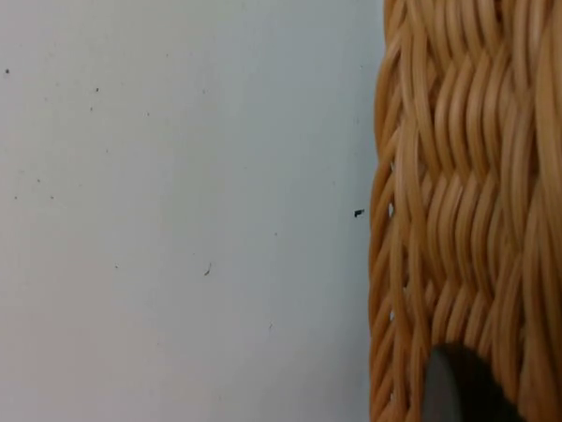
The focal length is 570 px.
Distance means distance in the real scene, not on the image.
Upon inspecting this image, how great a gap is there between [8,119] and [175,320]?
106 millimetres

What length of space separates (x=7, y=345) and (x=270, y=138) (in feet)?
0.469

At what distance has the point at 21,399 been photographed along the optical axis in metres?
0.216

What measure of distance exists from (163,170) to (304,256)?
0.292 feet

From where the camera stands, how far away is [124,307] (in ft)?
0.782

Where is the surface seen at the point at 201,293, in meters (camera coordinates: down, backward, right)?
(0.037, -0.260, -0.036)

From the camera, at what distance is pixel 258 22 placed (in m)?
0.268

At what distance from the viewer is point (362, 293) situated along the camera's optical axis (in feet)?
1.024

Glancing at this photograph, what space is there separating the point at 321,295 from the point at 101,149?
136 millimetres

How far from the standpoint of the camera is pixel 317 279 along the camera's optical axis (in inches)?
11.74

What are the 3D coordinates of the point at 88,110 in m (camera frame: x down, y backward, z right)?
(-0.039, -0.224, -0.074)

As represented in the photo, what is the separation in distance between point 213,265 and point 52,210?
75mm

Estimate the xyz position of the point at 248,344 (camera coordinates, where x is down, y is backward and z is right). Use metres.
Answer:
(0.065, -0.278, -0.016)

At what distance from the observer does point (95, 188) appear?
0.747ft

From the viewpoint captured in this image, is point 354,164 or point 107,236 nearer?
point 107,236

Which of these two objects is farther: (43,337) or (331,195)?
(331,195)

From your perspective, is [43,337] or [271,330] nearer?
[43,337]

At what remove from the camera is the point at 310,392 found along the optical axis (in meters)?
0.299

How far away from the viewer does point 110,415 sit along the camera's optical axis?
238 millimetres

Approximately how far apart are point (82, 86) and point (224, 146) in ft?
0.219

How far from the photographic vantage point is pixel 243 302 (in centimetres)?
27.4
